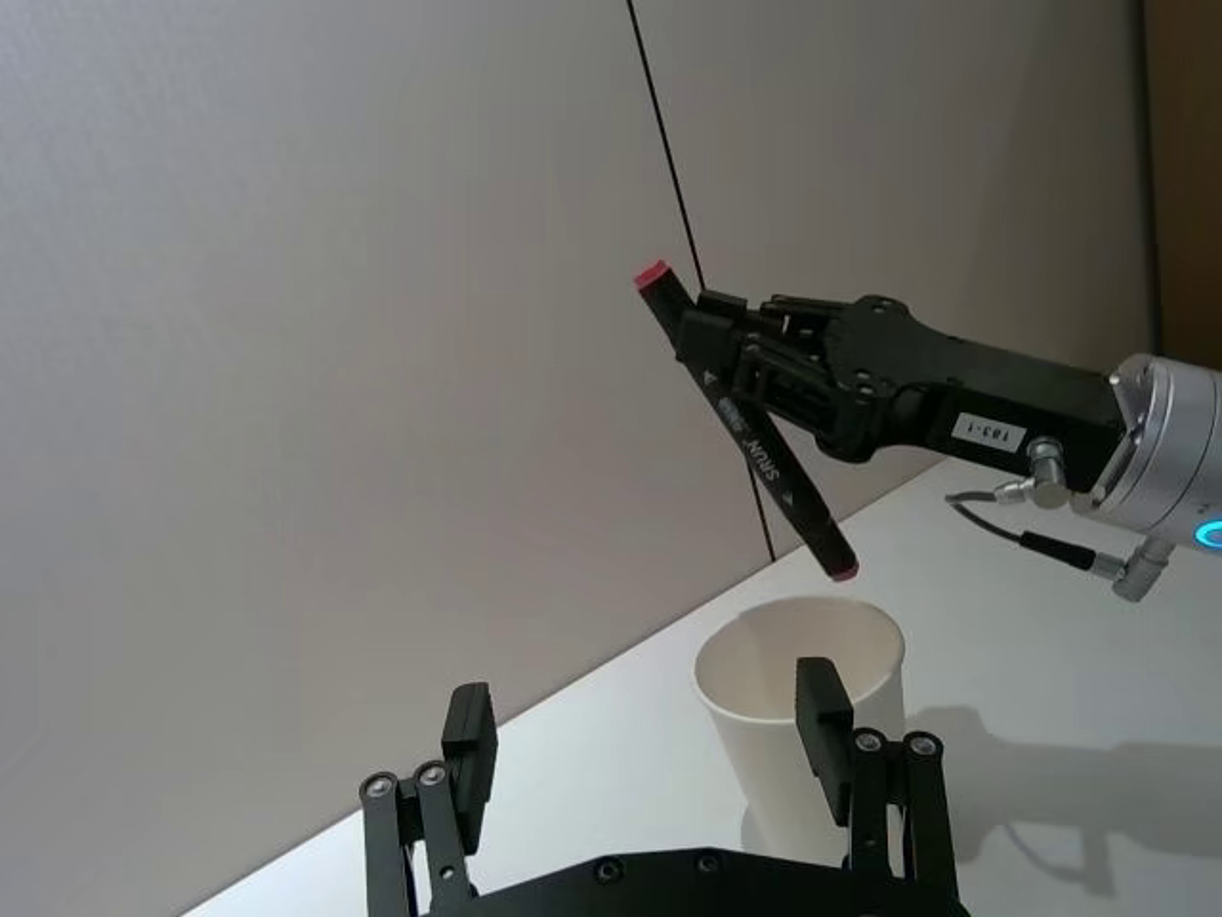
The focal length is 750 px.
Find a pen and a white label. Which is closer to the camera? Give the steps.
Pen: pixel (783, 469), depth ≈ 27.4 cm
White label: pixel (976, 432), depth ≈ 24.5 cm
Depths: 24.5 < 27.4
Answer: white label
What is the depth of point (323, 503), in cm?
44.9
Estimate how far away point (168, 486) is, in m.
0.407
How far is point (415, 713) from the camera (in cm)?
49.2
